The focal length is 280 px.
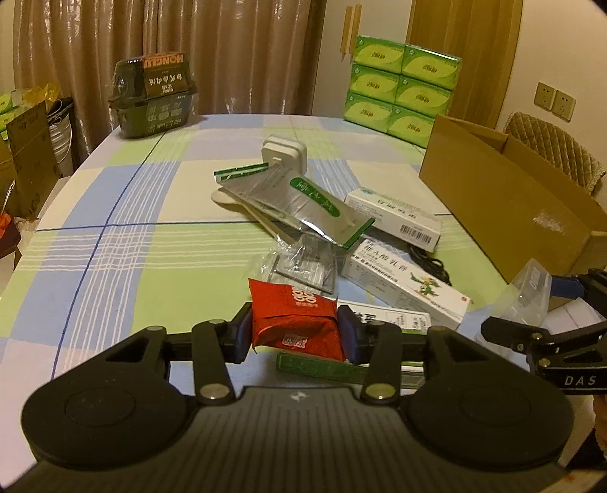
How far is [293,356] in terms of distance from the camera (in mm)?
175

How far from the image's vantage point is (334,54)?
3.446 ft

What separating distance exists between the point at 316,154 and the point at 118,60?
4.159 ft

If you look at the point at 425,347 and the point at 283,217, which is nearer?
the point at 425,347

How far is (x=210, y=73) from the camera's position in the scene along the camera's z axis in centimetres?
122.8

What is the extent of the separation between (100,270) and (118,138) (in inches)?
15.82

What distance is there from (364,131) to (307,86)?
91.8cm

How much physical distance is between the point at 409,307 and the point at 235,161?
348 mm

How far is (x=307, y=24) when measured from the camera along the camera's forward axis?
1125 millimetres

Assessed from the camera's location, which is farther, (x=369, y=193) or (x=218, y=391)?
(x=369, y=193)

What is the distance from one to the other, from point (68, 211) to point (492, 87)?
3.966ft

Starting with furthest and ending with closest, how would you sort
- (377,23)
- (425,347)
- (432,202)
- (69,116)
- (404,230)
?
1. (69,116)
2. (377,23)
3. (432,202)
4. (404,230)
5. (425,347)

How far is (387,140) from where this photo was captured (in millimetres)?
620

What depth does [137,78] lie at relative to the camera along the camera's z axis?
1.324 ft

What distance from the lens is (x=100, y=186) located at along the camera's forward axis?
0.351 metres

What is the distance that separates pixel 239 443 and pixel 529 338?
0.167 m

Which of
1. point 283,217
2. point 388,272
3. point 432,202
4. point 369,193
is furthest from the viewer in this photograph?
point 432,202

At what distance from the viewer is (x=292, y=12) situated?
1.071 m

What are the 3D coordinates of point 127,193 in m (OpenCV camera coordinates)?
(-0.240, -0.068, 0.343)

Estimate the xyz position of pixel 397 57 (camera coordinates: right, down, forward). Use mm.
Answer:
(234, -436, 535)

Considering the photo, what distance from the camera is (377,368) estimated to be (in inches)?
2.80

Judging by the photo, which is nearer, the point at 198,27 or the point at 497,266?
the point at 497,266

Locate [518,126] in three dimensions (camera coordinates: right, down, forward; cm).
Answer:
(74.4, -39.3, 68.1)
